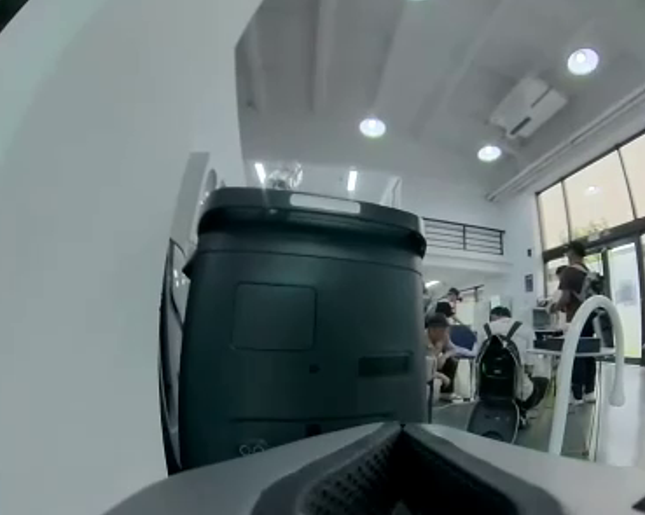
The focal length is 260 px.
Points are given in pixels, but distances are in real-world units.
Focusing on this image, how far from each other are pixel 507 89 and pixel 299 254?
5473 millimetres

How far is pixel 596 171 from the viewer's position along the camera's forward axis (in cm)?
347.7

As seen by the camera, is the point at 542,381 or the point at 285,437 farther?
the point at 542,381

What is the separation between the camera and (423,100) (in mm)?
4519

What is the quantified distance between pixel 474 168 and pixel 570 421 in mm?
5891

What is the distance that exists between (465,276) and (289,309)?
6154 mm

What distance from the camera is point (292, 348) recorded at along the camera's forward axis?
0.475 meters

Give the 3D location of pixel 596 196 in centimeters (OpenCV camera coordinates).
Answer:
(525.5, -148.6, 346.8)

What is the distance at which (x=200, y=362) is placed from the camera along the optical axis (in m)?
0.473

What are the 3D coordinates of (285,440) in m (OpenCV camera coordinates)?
(-0.085, 0.333, 0.432)

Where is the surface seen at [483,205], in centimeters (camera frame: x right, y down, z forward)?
(383.5, -141.2, 568.3)

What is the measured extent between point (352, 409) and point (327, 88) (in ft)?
18.179

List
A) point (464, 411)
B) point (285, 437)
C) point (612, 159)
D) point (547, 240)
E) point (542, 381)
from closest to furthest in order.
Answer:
point (285, 437) → point (542, 381) → point (464, 411) → point (612, 159) → point (547, 240)

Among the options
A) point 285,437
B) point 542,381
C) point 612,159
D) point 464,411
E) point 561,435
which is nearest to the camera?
point 561,435

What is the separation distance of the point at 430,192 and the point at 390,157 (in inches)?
47.46

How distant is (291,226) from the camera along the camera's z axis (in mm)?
530

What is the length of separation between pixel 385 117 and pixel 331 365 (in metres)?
5.701

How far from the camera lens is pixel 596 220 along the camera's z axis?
3.442 m

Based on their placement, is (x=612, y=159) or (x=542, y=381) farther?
(x=612, y=159)

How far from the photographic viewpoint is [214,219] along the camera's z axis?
0.516m

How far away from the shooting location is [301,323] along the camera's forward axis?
19.17 inches

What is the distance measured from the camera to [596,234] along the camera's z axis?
11.204 feet
